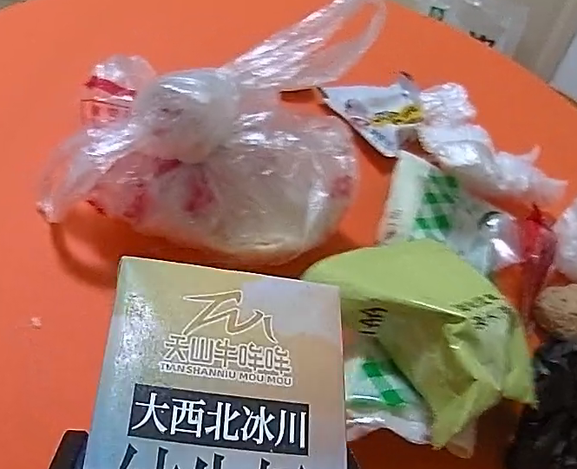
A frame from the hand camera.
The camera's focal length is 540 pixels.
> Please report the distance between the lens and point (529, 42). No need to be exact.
1501 mm
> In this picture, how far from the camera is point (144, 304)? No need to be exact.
107 mm
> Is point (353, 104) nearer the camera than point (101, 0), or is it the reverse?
point (353, 104)
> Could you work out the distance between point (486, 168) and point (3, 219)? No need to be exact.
241 mm
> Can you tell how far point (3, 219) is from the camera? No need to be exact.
231 mm
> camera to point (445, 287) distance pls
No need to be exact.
200 mm
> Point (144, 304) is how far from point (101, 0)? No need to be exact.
367 mm
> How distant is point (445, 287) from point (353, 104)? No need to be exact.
169 mm
